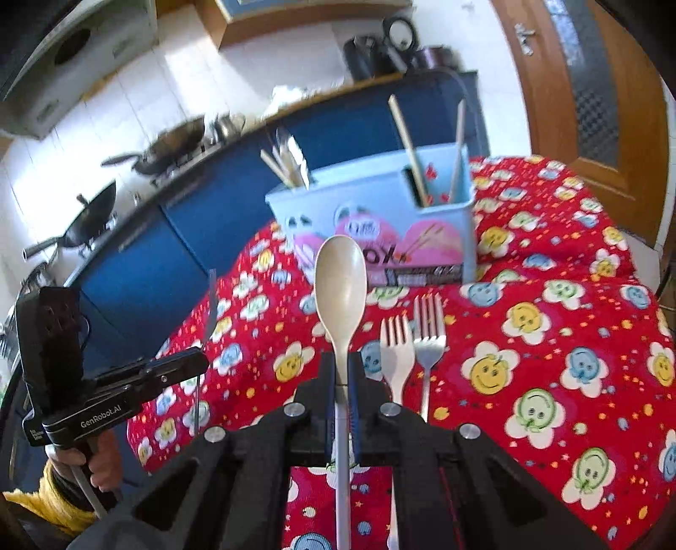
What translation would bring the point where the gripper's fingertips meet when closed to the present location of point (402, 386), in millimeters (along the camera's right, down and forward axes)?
(41, 24, 29)

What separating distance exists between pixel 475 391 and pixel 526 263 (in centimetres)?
15.5

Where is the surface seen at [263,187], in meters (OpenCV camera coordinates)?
(-0.228, -0.322, 0.715)

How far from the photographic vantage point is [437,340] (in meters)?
0.176

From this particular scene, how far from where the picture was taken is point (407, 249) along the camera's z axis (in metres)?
0.211

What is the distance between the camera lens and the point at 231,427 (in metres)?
0.189

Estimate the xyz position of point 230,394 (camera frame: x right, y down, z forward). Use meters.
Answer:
(-0.103, 0.096, 0.218)

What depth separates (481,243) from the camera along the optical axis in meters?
0.237

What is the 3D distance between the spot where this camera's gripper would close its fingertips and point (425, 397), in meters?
0.064

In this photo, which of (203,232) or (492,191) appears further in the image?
(203,232)

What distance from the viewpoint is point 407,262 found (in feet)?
0.722

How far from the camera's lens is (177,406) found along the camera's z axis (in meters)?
0.229

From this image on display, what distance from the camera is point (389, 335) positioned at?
19.7cm

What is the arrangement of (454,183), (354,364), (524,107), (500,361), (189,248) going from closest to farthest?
1. (354,364)
2. (500,361)
3. (454,183)
4. (189,248)
5. (524,107)

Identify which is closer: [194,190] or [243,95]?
[194,190]

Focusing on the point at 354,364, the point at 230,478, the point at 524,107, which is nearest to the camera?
the point at 230,478

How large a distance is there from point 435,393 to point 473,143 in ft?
4.856

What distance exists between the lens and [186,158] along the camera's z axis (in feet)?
2.437

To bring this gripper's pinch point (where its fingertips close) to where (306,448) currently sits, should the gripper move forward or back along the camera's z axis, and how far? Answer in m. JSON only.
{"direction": "back", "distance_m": 0.065}

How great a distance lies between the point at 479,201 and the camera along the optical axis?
28.4cm

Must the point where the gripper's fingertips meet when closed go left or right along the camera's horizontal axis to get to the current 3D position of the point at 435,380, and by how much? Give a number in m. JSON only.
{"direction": "right", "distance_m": 0.063}

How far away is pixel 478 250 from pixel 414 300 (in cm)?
10.0

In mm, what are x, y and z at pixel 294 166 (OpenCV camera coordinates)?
(-49, -142, 262)

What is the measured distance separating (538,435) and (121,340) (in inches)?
39.22

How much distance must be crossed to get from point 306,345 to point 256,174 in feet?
2.121

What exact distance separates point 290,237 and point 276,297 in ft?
0.253
